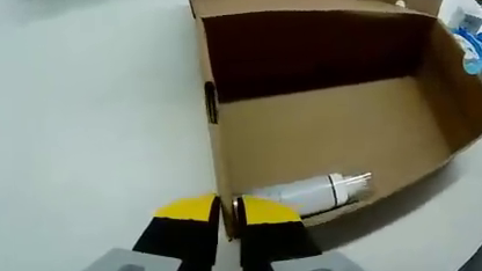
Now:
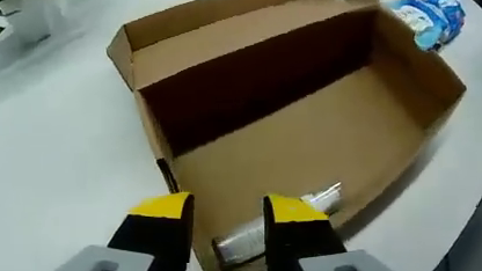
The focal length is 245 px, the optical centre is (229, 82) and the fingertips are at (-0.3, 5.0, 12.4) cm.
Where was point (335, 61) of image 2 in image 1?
[385, 61]
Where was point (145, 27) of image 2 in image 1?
out of view
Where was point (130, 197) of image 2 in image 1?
[165, 135]
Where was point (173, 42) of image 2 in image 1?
out of view
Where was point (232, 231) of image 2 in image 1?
[262, 187]
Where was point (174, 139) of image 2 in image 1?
[221, 84]
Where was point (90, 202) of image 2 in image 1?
[119, 127]
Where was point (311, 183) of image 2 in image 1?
[342, 166]
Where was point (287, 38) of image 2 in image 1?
[349, 18]
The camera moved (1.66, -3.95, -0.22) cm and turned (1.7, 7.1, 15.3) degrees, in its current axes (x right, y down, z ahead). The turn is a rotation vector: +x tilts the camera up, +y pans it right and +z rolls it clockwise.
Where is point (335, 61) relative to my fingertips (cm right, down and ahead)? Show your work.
Same point in image 1: (385, 61)
Lens distortion: too large to triangulate
Depth: about 28.7 cm
Right of the camera: about 13.3 cm
Down from the camera: about -2.6 cm
From the fingertips = (right, down, depth) - fingertips = (13.3, -2.6, 28.7) - (-0.3, 5.0, 12.4) = (13.6, -7.6, 16.3) cm
Is that point where the fingertips would close? no
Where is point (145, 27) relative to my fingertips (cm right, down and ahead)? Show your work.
Same point in image 1: out of view, so can't triangulate
Depth: about 30.9 cm
Right of the camera: about -11.3 cm
Down from the camera: about -7.4 cm
From the fingertips = (right, down, depth) - fingertips = (-11.3, -7.4, 30.9) - (-0.3, 5.0, 12.4) = (-11.0, -12.4, 18.5) cm
Is that point where the fingertips would close? no
